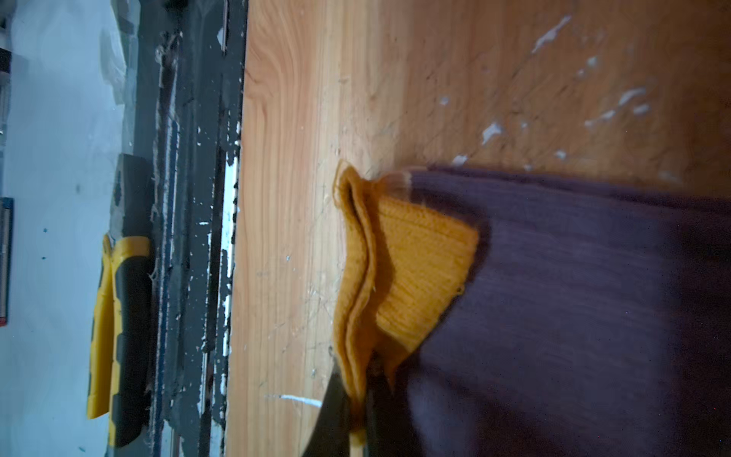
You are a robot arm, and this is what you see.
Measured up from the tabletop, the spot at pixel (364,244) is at 2.1 cm.
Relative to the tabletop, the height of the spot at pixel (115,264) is 1.9 cm.
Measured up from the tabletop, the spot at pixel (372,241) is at 1.9 cm.
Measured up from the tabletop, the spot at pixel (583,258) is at 0.0 cm.
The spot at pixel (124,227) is 1.7 cm above the tabletop.
